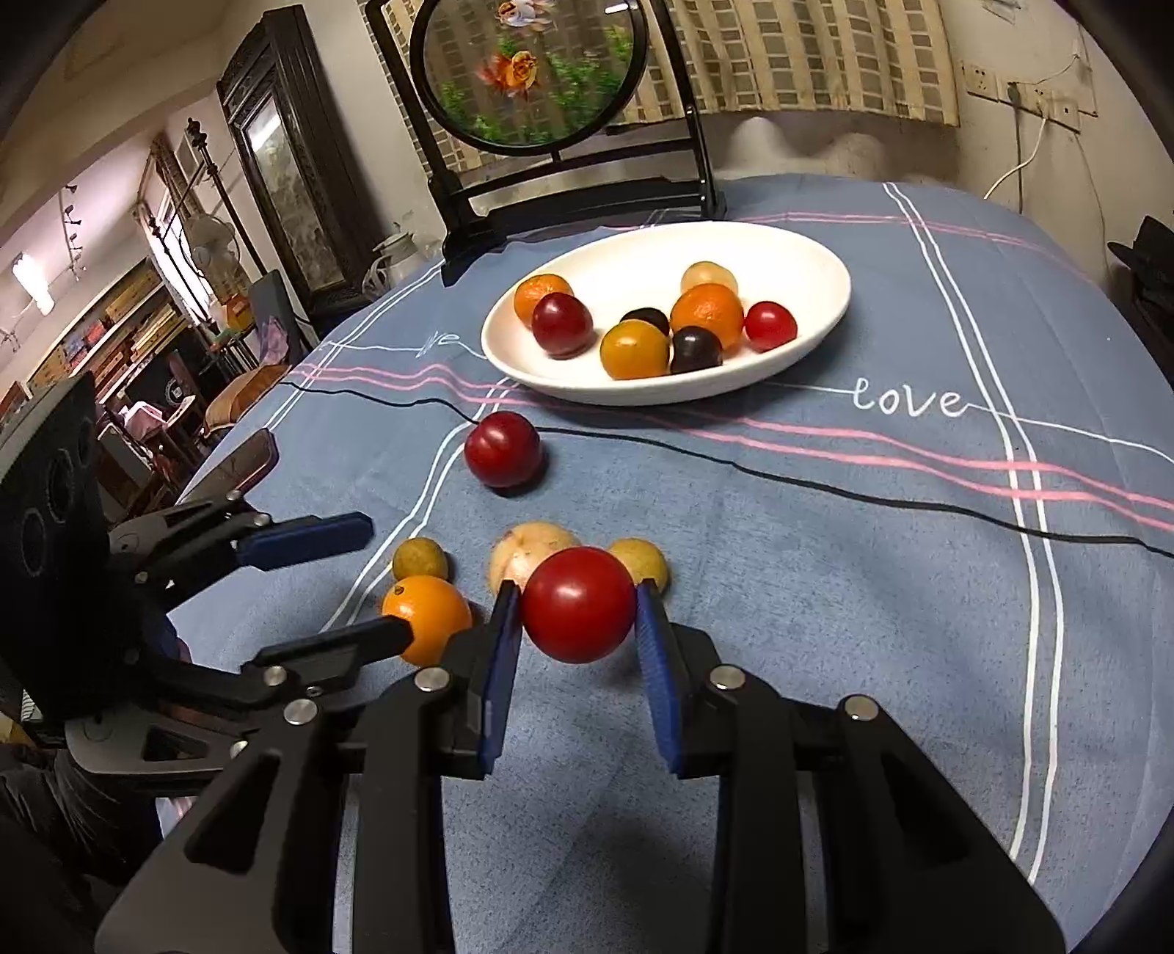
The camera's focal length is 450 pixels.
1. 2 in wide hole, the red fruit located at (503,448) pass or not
yes
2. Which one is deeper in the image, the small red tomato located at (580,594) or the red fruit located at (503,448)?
the red fruit
